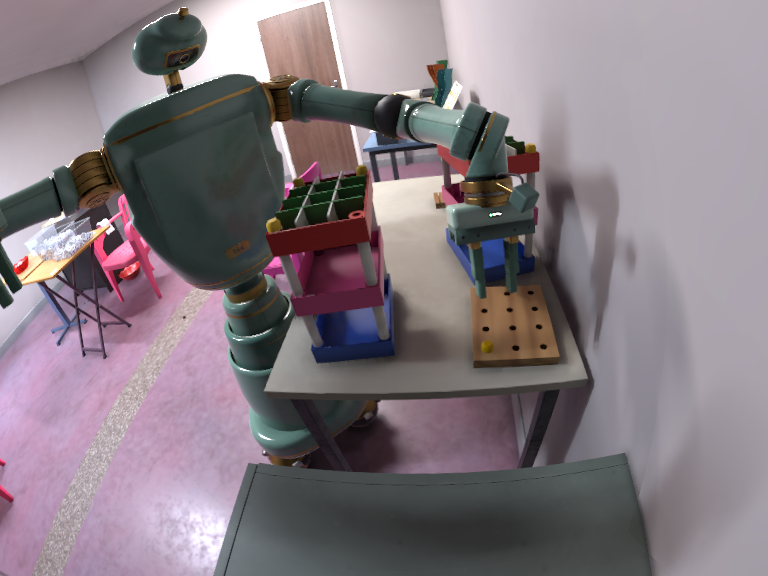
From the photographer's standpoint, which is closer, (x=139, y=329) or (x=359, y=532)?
(x=359, y=532)

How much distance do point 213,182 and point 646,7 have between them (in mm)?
785

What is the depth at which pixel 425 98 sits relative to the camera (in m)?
3.071

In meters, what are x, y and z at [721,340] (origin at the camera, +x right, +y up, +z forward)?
(0.294, -0.046, 0.214)

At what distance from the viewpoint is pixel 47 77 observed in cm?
261.4

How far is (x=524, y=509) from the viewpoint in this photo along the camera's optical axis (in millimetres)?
370

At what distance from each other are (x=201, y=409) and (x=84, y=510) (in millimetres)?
874

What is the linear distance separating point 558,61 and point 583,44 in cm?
12.6

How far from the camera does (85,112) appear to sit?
11.174ft

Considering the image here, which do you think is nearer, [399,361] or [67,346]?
[399,361]

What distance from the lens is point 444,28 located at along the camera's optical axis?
2911 mm

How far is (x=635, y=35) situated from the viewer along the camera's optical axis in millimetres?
261

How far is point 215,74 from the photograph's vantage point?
11.114 feet

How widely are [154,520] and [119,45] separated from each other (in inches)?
206.16

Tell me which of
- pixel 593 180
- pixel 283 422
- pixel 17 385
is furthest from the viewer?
pixel 17 385

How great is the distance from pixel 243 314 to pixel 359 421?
2.098ft

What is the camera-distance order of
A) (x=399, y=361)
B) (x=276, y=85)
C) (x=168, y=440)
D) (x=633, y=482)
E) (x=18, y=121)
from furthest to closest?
(x=18, y=121), (x=168, y=440), (x=276, y=85), (x=399, y=361), (x=633, y=482)

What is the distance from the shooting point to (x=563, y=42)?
1.516 ft

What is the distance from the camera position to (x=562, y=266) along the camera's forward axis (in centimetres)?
69.6

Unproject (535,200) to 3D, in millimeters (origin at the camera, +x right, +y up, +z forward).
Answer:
(168, 97, 368)

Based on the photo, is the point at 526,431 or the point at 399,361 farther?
the point at 526,431

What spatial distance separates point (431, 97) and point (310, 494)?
136.46 inches

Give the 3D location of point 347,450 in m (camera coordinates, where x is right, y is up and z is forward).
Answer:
(-0.142, -0.634, 1.305)
